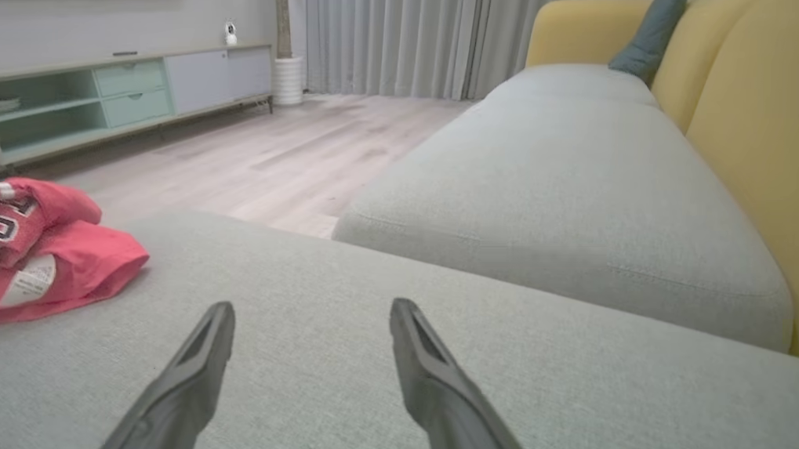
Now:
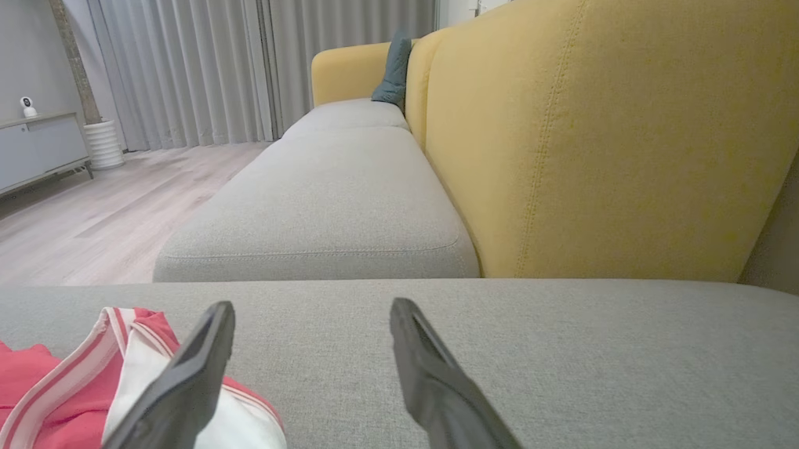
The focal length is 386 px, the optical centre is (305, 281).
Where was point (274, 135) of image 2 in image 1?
[464, 94]
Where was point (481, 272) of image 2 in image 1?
[793, 345]
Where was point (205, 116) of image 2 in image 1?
[392, 63]
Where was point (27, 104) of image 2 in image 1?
[230, 31]
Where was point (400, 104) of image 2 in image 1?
[646, 77]
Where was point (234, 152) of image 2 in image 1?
[415, 107]
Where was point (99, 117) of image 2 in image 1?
[290, 52]
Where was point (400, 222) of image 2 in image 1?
[689, 241]
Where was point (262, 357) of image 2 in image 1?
[533, 417]
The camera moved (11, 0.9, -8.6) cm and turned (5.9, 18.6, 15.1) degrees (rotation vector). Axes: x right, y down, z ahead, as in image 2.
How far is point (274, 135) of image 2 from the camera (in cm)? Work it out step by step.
Same point in image 1: (464, 94)
Lens distortion: small
Corrected for the turn = (464, 94) rotated by (-5.9, -18.6, -15.1) degrees = (285, 134)
Disparity in x = 285 − 274 = 11 px
Pixels from centre = 285 − 305 = -20 px
Depth = (focal length × move right − pixels from centre × move ahead) / disparity = (386 × 11 − (-20) × (-8.6)) / 11 = (4246 − 172) / 11 = 4074 / 11 = 370.4 cm
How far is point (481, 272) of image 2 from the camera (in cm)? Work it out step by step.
Same point in image 1: (793, 345)
Lens distortion: too large to triangulate
Depth by eye ≈ 62.9 cm
